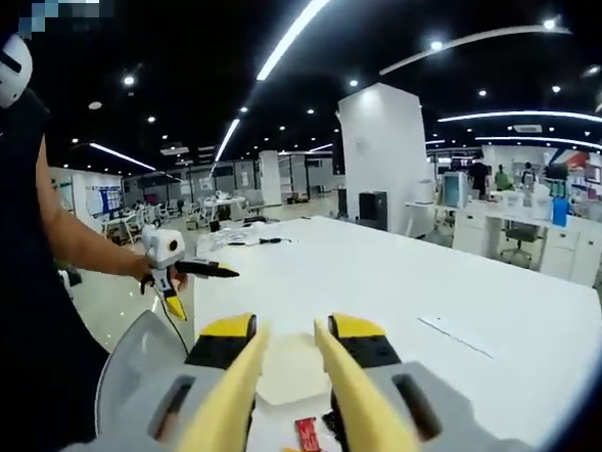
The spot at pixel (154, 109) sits 2.80 meters from the camera.
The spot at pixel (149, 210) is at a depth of 5.23 meters.
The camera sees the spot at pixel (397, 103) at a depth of 2.70 meters.
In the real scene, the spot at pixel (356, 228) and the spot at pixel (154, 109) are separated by 3.89 meters, point to point.
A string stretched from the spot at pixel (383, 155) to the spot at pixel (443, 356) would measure 2.96 meters.
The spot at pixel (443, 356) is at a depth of 0.35 meters.
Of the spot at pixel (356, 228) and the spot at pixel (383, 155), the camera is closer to the spot at pixel (356, 228).
